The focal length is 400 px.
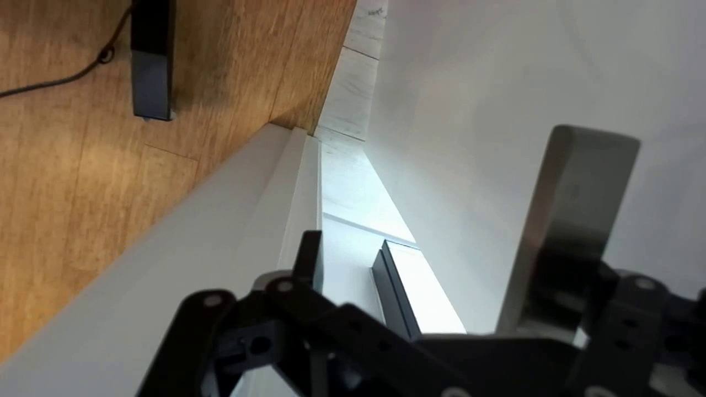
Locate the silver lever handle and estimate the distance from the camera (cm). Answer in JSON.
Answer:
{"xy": [579, 192], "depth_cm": 13.1}

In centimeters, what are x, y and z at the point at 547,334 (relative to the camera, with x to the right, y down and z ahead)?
(6.6, 4.6, 14.0)

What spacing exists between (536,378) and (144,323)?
217 millimetres

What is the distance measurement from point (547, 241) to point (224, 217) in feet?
1.055

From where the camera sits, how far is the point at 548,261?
137 mm

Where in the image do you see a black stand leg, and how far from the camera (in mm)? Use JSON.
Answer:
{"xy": [151, 77], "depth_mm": 881}

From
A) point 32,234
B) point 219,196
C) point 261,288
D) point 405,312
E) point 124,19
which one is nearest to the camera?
point 261,288

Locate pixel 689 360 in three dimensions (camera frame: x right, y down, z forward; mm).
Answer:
(93, 44, 113)

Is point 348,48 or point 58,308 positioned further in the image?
point 58,308

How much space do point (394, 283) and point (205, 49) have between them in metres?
0.744

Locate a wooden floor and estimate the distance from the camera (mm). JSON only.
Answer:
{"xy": [99, 210], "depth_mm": 1122}

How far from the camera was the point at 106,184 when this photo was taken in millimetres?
1100

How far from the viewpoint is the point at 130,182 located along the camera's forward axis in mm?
1105

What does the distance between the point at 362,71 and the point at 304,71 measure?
0.148 meters

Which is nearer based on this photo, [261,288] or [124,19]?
[261,288]

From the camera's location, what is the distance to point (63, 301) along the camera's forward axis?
1.203 metres

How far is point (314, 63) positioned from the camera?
1042 millimetres

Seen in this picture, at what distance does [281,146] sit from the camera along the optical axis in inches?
30.99

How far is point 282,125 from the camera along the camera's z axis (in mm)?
1089

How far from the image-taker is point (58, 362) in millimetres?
190
